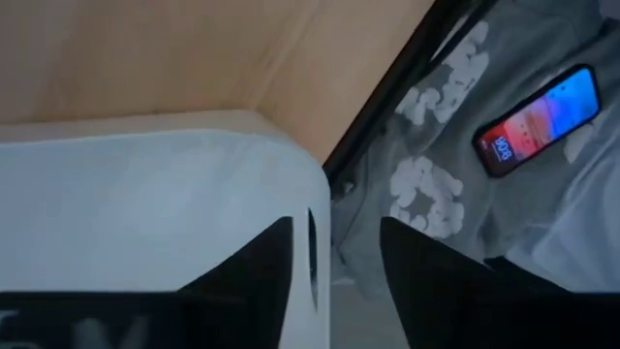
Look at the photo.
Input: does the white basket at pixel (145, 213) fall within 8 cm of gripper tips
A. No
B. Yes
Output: A
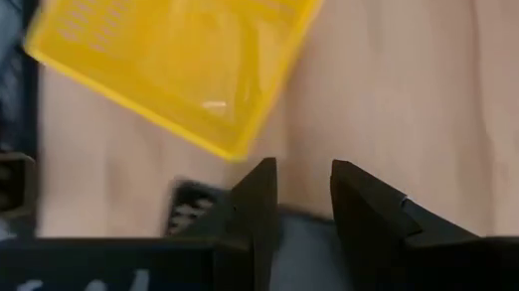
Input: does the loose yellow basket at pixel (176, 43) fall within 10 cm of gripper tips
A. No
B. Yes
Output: A
